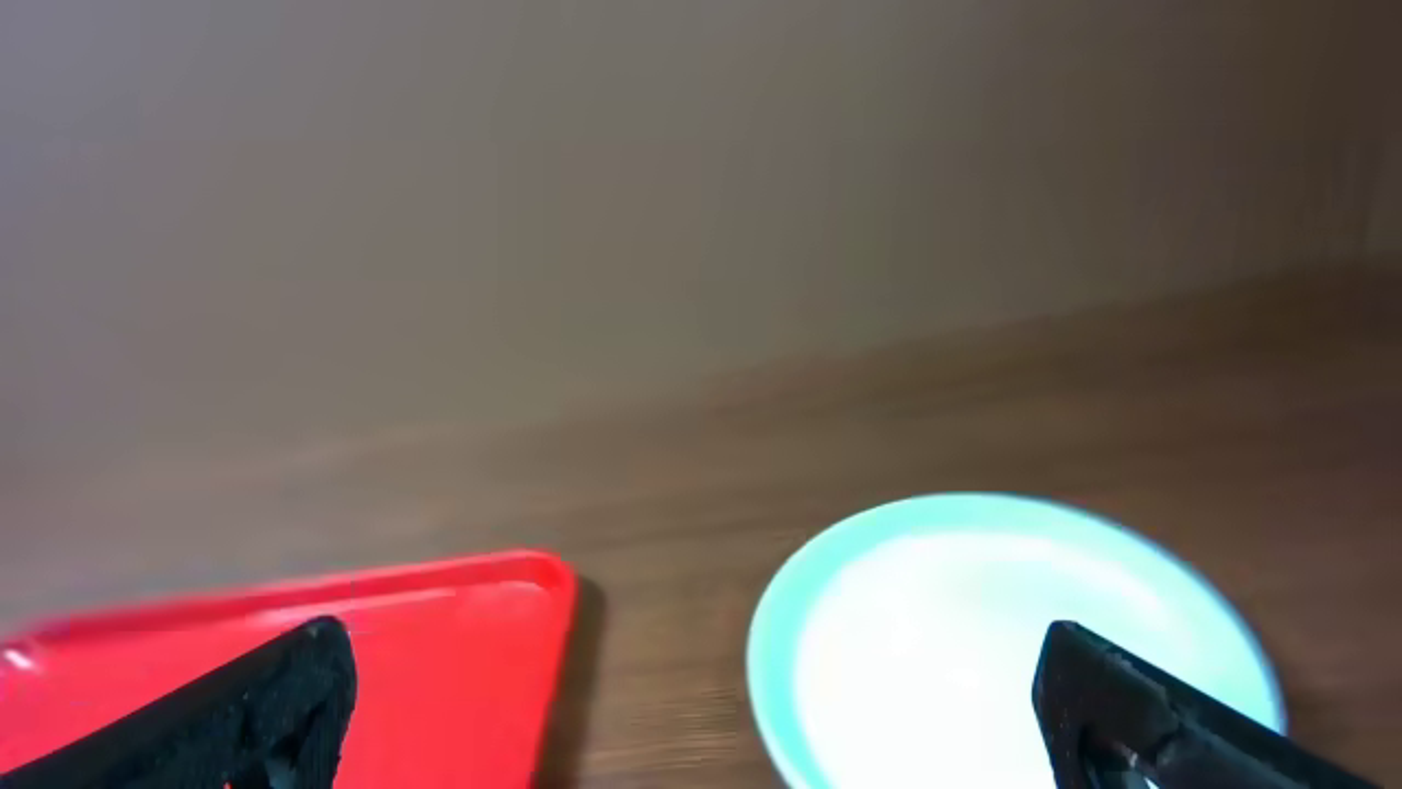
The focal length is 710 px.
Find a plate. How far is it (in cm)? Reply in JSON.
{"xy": [912, 603], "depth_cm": 33.0}
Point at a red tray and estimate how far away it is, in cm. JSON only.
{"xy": [461, 621], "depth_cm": 39.2}
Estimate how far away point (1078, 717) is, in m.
0.084
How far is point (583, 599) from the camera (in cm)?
39.2
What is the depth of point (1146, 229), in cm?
57.0
